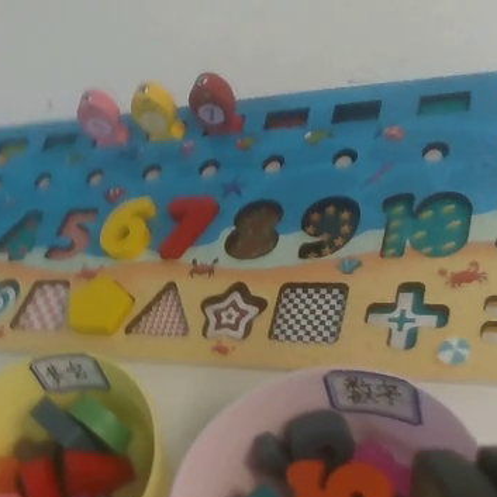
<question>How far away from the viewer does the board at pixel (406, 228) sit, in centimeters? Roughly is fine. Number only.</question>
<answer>41</answer>
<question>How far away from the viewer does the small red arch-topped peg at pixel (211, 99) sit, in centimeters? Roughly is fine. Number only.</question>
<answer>48</answer>
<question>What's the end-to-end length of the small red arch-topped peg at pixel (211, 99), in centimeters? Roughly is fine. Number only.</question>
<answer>4</answer>
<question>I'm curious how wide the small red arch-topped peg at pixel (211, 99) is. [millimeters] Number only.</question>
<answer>25</answer>
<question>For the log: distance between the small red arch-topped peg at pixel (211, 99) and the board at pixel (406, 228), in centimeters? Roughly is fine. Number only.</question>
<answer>14</answer>
